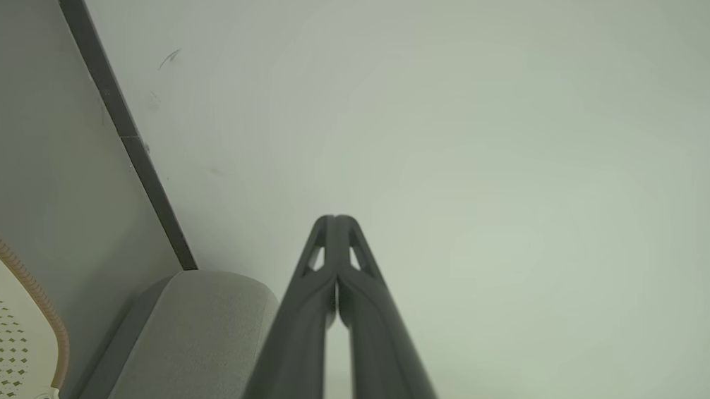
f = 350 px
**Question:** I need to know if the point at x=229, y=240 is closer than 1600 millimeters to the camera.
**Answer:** yes

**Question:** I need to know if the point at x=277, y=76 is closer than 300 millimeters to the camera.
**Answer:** no

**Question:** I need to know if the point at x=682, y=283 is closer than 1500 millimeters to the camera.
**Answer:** yes

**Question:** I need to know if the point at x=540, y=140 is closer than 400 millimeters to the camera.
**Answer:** no

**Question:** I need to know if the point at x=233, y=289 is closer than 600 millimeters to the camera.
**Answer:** no

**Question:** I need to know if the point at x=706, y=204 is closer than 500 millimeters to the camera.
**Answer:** no

